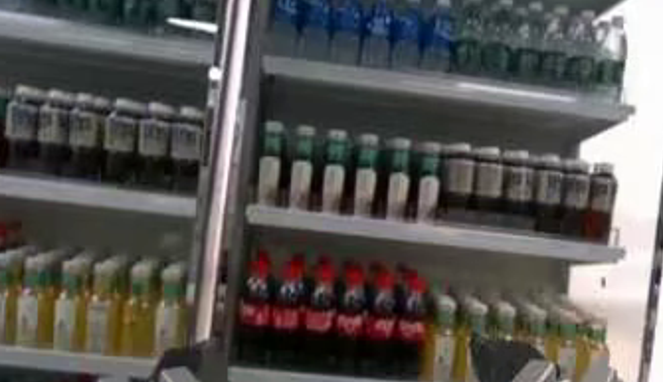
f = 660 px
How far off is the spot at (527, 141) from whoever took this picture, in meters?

The depth is 1.827 meters.

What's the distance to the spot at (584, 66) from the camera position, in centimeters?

I'd estimate 158.3 centimeters.

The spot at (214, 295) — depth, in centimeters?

Estimated at 132.0 centimeters.

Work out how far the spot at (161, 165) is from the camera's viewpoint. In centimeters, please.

149.5 centimeters.

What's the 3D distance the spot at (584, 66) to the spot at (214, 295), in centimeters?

Roughly 102.1 centimeters.

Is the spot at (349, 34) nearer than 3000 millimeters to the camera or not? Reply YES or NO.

YES

